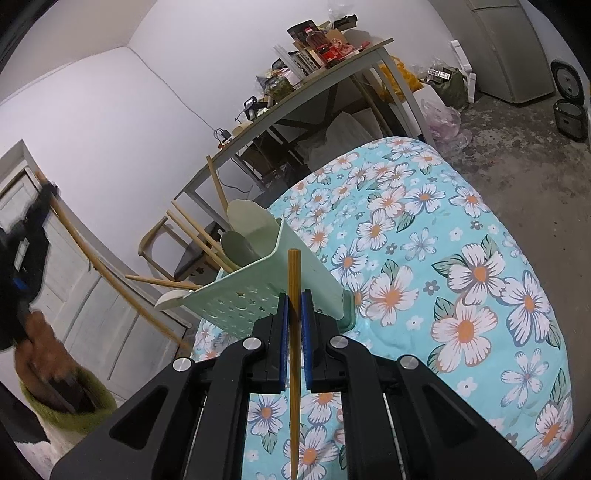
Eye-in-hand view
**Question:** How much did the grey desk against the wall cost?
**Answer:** The photo doesn't show its price, so I can't tell.

**Question:** how far between the floral cloth at (443, 259) and the green utensil holder at (259, 281)
**Answer:** 200mm

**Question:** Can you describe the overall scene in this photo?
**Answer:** A tilted view of a room shows a table covered in a blue flower-patterned cloth, with a light green container of long-handled utensils on it and a black gripper holding a thin wooden stick in front. At the left, a person's hand grips a black device. Behind are a cluttered desk, a chair, white walls and a bare grey floor.

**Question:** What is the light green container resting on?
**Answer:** It is resting on the table covered with a flower-patterned cloth.

**Question:** Can you tell if the floral cloth at (443, 259) is more than 90mm away from the camera?
**Answer:** yes

